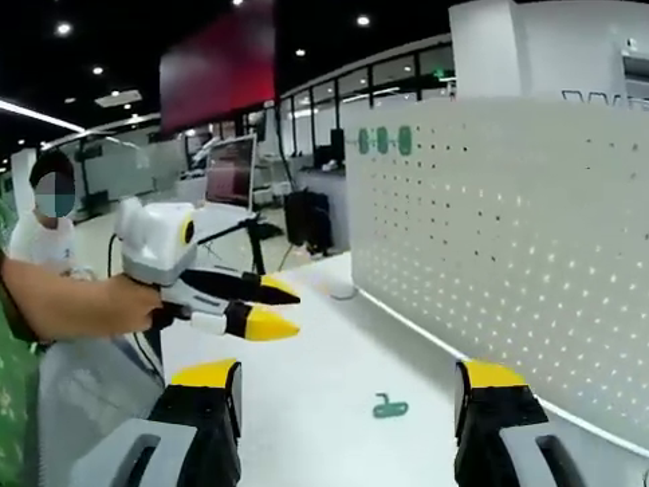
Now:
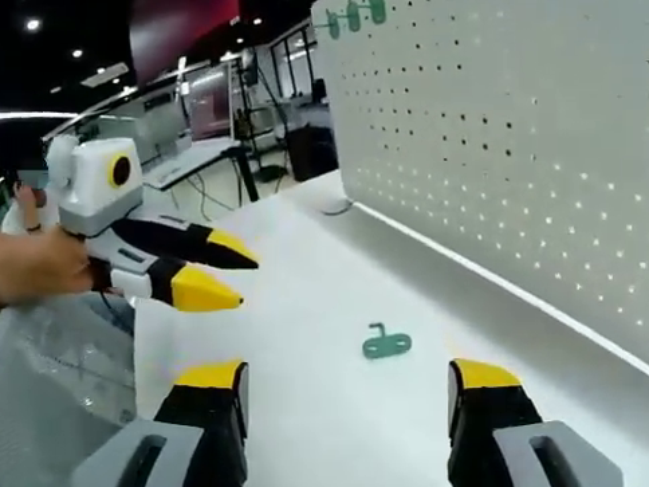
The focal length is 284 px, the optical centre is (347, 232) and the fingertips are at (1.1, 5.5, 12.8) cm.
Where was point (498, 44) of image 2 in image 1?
[505, 184]
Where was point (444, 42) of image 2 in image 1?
[457, 182]
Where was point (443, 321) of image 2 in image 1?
[434, 394]
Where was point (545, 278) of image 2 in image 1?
[530, 358]
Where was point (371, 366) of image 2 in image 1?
[375, 424]
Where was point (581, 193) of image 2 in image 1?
[562, 297]
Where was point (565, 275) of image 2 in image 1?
[545, 356]
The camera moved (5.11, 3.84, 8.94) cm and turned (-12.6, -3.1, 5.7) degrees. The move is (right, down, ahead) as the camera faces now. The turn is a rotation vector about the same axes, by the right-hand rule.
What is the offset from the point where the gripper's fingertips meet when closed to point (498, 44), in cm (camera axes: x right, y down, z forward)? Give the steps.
Match in image 1: (505, 184)
Lens distortion: too large to triangulate
Estimated depth ≈ 17.6 cm
Right of the camera ≈ 12.7 cm
Down from the camera ≈ -15.9 cm
From the fingertips = (right, down, depth) - fingertips = (12.7, -15.9, 17.6) - (1.1, 5.5, 12.8) = (11.6, -21.4, 4.8) cm
Between the fingers? no
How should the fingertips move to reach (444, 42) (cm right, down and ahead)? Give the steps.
Match in image 1: (457, 182)
Lens distortion: too large to triangulate
Estimated depth ≈ 21.9 cm
Right of the camera ≈ 9.4 cm
Down from the camera ≈ -18.5 cm
From the fingertips = (right, down, depth) - fingertips = (9.4, -18.5, 21.9) - (1.1, 5.5, 12.8) = (8.3, -24.0, 9.1) cm
Between the fingers? no
